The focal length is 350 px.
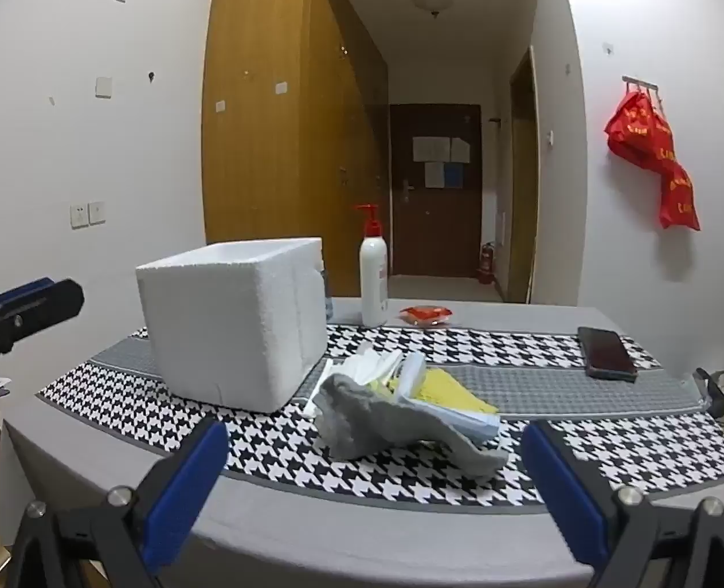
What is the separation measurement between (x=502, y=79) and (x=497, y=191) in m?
1.249

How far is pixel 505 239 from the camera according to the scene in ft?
10.127

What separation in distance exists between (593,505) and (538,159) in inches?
90.42

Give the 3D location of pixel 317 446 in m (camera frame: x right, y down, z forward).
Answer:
(-0.042, 0.139, 0.299)

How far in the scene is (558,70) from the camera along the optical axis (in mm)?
1324

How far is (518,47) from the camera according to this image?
201.5cm

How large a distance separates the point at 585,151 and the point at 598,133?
108 mm

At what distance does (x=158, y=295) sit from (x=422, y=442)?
312mm

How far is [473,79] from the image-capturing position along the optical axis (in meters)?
3.357

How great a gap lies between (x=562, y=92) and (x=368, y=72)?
1.930 metres

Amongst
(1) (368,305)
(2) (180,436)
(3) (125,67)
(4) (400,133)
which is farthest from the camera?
(4) (400,133)

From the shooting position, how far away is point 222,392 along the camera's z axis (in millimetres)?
351

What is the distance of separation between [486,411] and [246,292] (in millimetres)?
255

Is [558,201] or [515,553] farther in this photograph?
[558,201]

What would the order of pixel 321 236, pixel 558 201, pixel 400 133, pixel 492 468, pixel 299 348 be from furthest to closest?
pixel 400 133, pixel 321 236, pixel 558 201, pixel 299 348, pixel 492 468

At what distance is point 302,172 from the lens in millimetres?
1600

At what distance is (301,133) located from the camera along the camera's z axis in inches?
60.60

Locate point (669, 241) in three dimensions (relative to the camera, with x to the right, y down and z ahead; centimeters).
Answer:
(137.5, -27.2, 111.7)

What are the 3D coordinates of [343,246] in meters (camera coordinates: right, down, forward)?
(-0.126, -0.315, 2.323)

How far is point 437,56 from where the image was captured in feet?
10.670

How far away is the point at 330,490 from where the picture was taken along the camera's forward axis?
0.244 metres

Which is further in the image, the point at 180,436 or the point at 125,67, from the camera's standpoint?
the point at 125,67

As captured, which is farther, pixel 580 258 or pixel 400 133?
pixel 400 133
